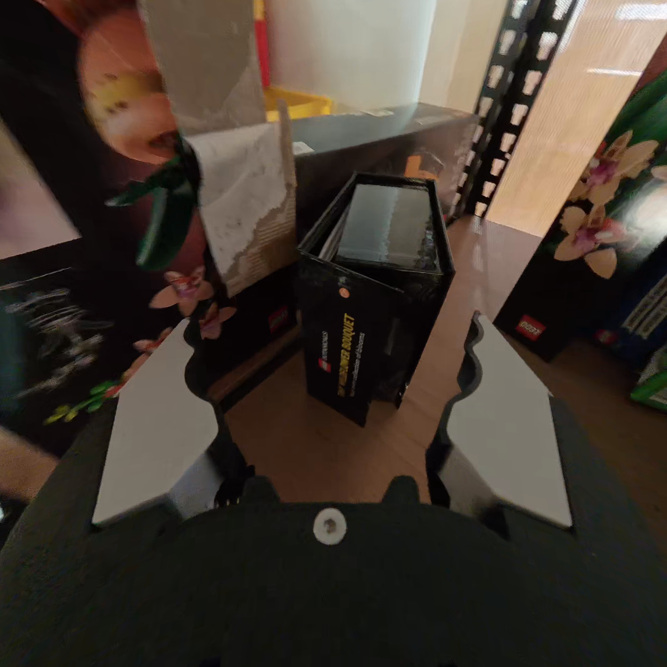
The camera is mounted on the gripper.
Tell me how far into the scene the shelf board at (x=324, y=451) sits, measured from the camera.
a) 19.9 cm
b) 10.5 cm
a) 19.9 cm

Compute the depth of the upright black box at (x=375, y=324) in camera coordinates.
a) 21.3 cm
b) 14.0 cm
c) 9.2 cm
b) 14.0 cm

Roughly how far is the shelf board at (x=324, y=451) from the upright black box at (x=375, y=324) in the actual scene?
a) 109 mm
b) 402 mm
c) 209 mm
a) 109 mm

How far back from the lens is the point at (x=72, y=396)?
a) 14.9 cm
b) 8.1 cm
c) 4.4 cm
a) 14.9 cm

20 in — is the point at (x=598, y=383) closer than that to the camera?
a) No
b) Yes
b) Yes

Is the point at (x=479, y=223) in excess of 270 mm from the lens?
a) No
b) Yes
b) Yes

